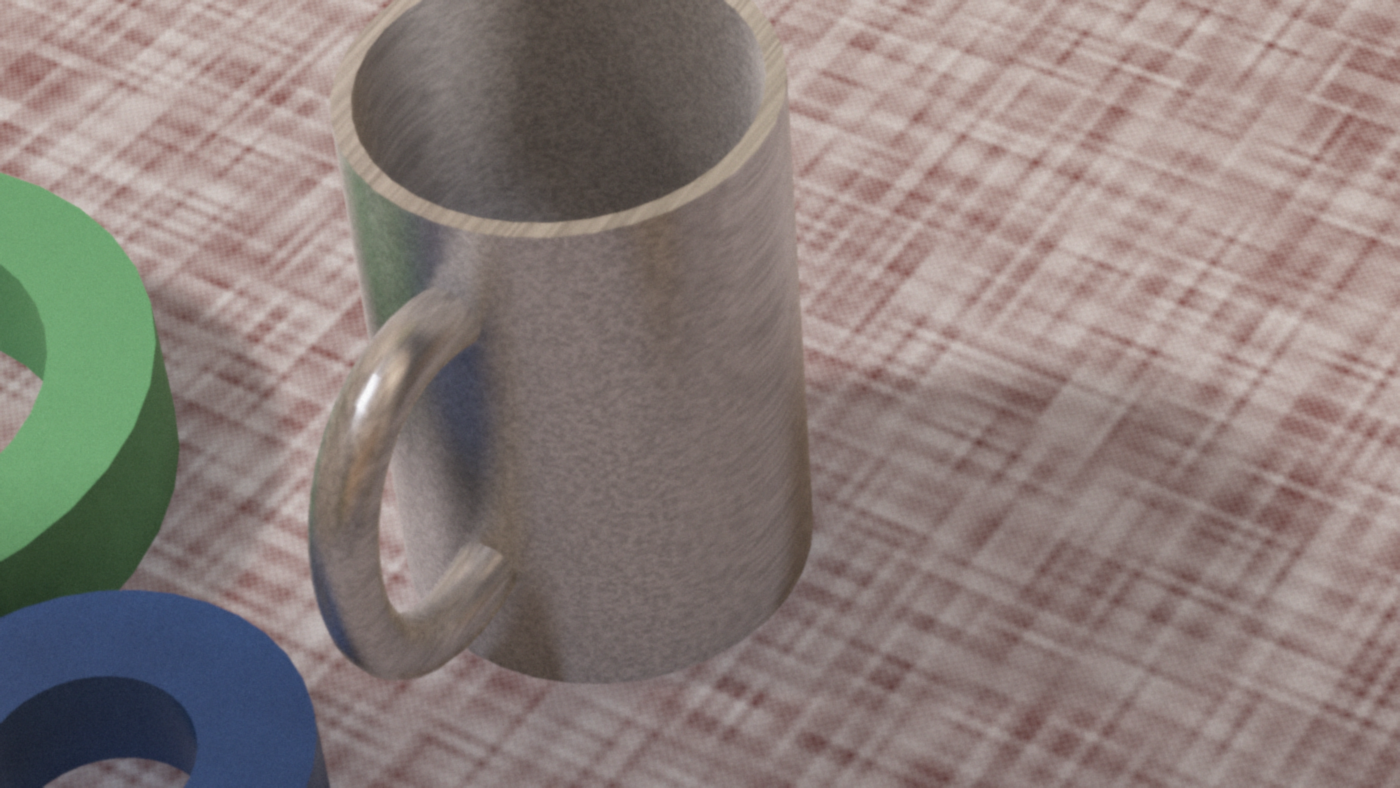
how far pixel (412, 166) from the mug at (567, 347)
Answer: 0.055 meters.
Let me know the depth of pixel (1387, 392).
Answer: 0.596 meters.
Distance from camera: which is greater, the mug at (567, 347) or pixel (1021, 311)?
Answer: Pixel (1021, 311).
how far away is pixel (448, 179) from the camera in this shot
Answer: 0.561 meters.
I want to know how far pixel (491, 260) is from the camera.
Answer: 0.501 meters.
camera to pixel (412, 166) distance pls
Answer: 0.552 meters.
